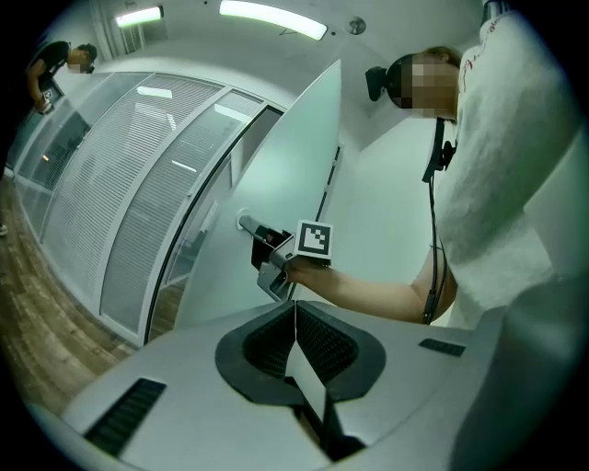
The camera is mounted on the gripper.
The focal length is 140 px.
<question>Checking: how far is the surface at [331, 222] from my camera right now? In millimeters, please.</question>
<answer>Its depth is about 1072 mm.</answer>
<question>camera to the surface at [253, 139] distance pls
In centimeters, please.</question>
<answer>Approximately 95.3 cm.</answer>
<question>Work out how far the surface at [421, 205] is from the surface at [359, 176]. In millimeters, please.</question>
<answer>approx 762 mm</answer>
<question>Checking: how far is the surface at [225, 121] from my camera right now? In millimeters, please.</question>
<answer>868 mm.</answer>
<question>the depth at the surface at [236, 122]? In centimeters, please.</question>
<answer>That's 89.9 cm.</answer>
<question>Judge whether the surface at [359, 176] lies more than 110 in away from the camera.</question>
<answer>No</answer>
